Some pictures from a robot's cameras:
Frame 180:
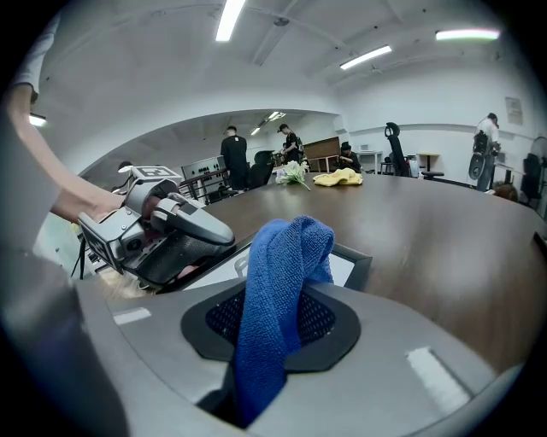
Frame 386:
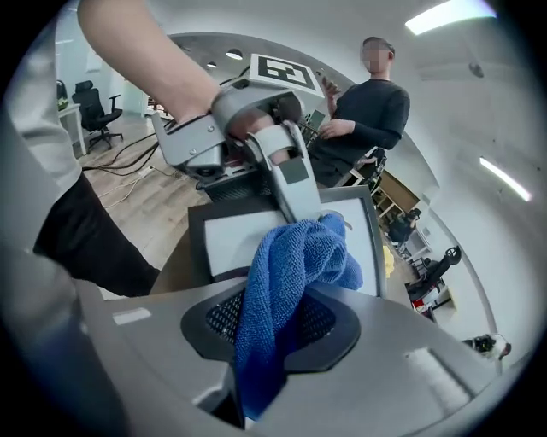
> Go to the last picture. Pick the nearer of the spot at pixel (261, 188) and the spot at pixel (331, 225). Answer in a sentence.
When the spot at pixel (261, 188) and the spot at pixel (331, 225) are compared by distance to the camera, the closer is the spot at pixel (331, 225).
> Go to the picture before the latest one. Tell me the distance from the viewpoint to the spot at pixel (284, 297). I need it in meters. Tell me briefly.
The depth of the spot at pixel (284, 297) is 0.07 m.
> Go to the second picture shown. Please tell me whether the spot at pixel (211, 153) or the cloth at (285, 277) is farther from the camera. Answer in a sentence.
Checking the spot at pixel (211, 153) against the cloth at (285, 277), the farther from the camera turns out to be the spot at pixel (211, 153).
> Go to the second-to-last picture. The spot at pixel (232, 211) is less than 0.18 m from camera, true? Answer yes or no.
No.
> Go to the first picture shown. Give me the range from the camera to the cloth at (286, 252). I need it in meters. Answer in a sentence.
The range from the camera to the cloth at (286, 252) is 0.08 m.
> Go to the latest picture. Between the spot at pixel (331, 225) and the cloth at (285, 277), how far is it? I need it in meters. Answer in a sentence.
The cloth at (285, 277) and the spot at pixel (331, 225) sit about 0.06 m from each other.
